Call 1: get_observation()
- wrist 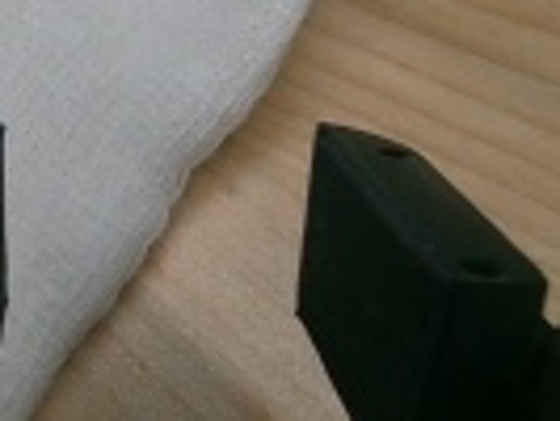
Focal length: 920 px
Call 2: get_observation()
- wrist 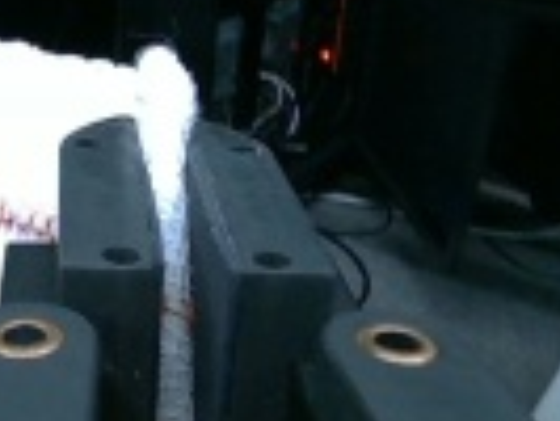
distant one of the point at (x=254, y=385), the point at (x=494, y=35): The point at (x=494, y=35)
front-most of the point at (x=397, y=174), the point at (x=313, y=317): The point at (x=313, y=317)
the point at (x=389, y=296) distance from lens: 1.804 m
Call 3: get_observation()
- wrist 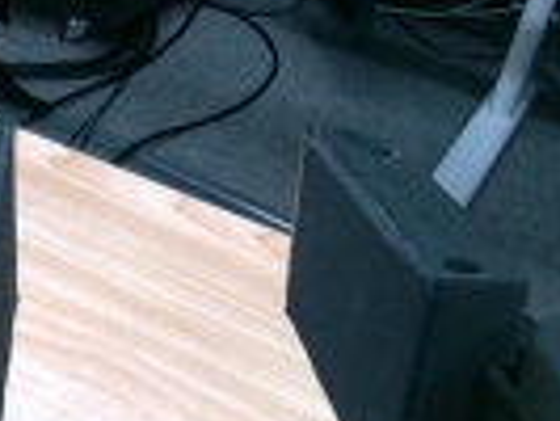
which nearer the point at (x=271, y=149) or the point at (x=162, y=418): The point at (x=162, y=418)
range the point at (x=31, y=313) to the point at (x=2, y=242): 0.330 m
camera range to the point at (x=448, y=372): 0.080 m
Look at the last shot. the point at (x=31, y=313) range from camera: 0.401 m
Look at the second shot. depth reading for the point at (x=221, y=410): 0.082 m
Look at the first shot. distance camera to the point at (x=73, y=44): 0.141 m
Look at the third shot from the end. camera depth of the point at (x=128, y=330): 0.128 m
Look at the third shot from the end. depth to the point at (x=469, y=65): 0.162 m
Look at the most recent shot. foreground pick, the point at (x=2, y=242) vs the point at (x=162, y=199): The point at (x=2, y=242)
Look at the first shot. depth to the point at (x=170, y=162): 0.136 m
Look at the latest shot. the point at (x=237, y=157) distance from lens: 1.522 m
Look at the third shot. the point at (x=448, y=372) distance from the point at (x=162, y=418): 0.306 m
